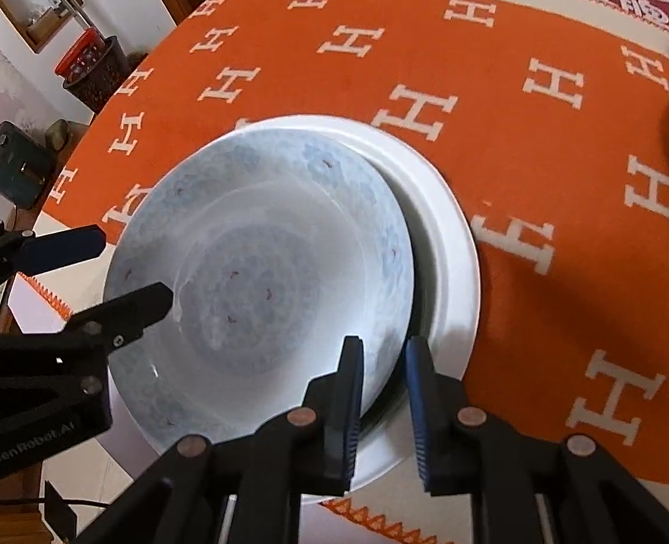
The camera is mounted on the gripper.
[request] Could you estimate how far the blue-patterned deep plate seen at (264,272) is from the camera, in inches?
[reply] 7.5
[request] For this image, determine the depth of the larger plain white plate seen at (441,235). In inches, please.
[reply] 6.6
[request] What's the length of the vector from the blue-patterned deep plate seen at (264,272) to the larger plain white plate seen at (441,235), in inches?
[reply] 3.7
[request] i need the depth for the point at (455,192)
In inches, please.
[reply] 7.7
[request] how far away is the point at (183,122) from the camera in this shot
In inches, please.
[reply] 11.0
